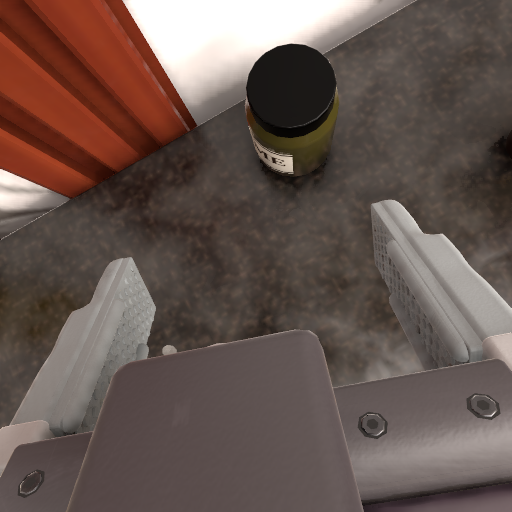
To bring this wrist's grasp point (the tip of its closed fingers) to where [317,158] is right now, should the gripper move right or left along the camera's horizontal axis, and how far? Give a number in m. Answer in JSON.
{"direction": "right", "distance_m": 0.052}

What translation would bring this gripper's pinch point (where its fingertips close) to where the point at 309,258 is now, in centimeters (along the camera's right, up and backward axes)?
(4.9, -0.1, -19.6)

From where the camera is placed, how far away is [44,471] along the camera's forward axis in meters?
0.071

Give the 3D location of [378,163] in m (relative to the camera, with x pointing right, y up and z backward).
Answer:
(0.113, 0.085, -0.356)

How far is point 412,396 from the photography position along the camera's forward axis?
6.7 centimetres

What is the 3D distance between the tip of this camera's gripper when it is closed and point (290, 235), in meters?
0.204

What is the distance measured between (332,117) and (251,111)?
6.0cm

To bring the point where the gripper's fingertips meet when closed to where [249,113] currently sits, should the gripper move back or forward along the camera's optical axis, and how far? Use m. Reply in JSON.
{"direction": "forward", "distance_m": 0.133}

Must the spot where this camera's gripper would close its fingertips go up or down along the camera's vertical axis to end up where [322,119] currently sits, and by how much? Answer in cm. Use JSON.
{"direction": "up", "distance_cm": 9.7}

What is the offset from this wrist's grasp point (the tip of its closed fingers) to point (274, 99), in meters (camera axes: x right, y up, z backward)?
(0.013, 0.110, -0.111)

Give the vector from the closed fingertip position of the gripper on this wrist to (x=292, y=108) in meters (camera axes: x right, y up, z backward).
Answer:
(0.025, 0.103, -0.108)

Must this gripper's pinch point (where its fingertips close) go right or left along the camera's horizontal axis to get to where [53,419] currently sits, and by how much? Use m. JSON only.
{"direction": "left", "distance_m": 0.049}

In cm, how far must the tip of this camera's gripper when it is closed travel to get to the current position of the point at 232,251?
20.6

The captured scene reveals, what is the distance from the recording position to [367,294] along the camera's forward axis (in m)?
0.345

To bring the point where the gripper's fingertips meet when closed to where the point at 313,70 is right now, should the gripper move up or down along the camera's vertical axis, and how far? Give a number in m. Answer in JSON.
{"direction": "up", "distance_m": 0.130}

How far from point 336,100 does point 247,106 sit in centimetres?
6.6

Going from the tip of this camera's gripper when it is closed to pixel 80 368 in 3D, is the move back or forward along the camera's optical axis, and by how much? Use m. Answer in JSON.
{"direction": "back", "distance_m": 0.052}

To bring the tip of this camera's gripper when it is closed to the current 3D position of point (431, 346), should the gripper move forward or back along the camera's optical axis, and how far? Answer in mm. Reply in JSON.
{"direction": "back", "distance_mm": 49}

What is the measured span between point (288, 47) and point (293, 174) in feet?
0.354

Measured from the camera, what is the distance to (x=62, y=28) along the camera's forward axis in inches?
8.70
